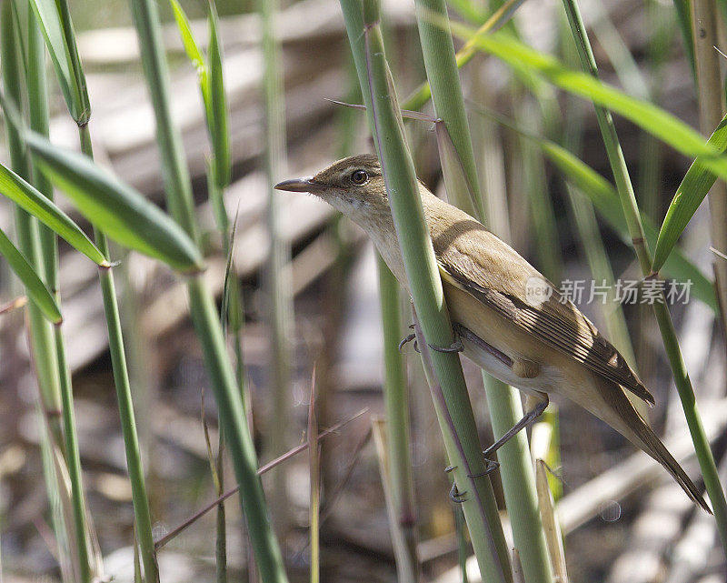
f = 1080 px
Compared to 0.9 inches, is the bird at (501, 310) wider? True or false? True.
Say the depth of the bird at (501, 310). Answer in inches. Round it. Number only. 16
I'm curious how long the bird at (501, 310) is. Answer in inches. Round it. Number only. 8
